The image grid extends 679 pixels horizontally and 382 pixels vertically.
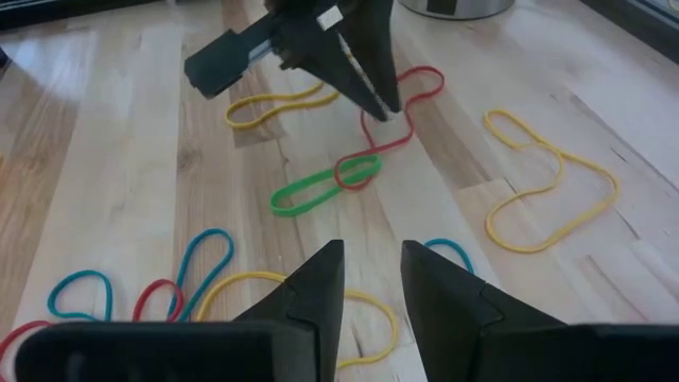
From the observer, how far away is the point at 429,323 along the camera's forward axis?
0.082 m

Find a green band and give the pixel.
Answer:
[313, 191]

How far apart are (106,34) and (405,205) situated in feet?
1.272

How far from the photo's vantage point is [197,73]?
0.173 m

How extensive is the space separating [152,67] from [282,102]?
15.0cm

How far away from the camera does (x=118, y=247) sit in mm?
213

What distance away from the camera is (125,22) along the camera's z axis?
1.280 feet

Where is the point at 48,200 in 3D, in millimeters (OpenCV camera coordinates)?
(-206, 4, 240)

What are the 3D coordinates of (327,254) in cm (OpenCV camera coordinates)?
(-0.4, 1.6, 9.3)

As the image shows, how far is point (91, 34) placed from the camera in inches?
14.98

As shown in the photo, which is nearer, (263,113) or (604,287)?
(604,287)

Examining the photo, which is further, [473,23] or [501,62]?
[473,23]

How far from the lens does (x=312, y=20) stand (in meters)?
0.190

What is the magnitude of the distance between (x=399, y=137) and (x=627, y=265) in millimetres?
153

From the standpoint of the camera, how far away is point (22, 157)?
268mm

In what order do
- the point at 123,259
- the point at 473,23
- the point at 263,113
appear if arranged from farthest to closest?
the point at 473,23 > the point at 263,113 > the point at 123,259

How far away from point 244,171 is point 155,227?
0.067 m

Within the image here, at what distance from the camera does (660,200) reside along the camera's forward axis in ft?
0.671

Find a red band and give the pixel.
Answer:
[418, 79]
